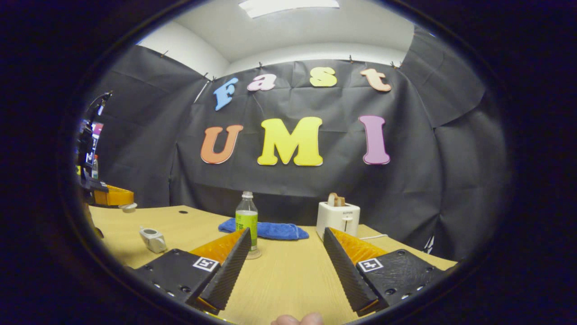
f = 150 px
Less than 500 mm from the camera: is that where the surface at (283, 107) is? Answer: No.
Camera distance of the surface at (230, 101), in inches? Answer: 38.2
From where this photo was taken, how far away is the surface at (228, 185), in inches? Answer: 29.4
